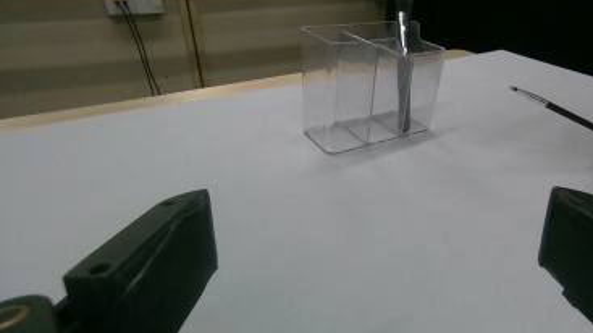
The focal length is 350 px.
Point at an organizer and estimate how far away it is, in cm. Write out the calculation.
Pixel: (356, 117)
Edges: (302, 90), (439, 82)
Size in the image = √((439 - 302)² + (90 - 82)²) = 137 px
Physical size ≈ 13.4 cm
Distance from the camera = focal length · physical size / size in the image = 350 · 13.4 / 137 = 34.2 cm
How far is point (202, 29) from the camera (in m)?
1.36
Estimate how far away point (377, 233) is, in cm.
24.3
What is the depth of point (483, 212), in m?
0.27
